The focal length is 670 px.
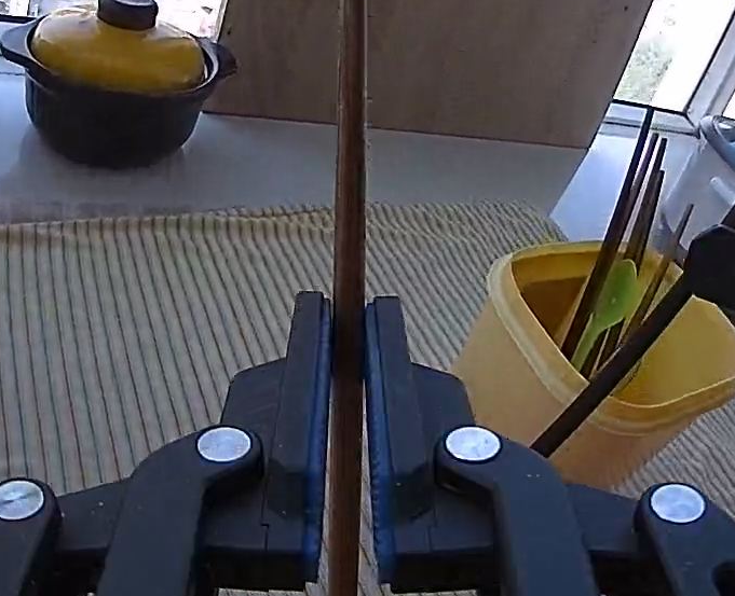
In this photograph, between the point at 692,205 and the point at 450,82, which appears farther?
the point at 450,82

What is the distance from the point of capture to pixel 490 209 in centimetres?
62.9

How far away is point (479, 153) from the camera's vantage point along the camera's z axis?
0.747m

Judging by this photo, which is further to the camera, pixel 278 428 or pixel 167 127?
pixel 167 127

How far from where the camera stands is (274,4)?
0.559 meters

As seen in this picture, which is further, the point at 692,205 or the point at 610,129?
the point at 610,129

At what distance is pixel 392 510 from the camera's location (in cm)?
7.9

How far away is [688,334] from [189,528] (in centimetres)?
35.3

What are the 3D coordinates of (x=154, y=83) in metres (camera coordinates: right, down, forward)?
(-0.159, -0.155, 0.457)

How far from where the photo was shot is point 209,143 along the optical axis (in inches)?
22.34

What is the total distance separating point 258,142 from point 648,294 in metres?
0.384

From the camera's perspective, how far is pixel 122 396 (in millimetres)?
347

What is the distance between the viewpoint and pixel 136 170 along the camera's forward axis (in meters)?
0.503

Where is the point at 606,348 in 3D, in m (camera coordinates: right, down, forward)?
(0.133, 0.033, 0.359)

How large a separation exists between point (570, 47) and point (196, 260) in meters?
0.546

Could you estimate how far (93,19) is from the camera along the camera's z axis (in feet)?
1.471

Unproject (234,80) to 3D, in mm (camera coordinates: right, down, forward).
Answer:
(-126, -204, 595)

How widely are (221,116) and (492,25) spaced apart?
312mm

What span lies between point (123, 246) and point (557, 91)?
1.906ft

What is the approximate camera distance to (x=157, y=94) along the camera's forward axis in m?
0.451

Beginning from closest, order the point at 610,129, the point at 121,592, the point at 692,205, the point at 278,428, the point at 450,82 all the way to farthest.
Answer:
the point at 121,592, the point at 278,428, the point at 692,205, the point at 450,82, the point at 610,129

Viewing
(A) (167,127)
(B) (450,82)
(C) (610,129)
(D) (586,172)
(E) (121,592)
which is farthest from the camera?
(C) (610,129)
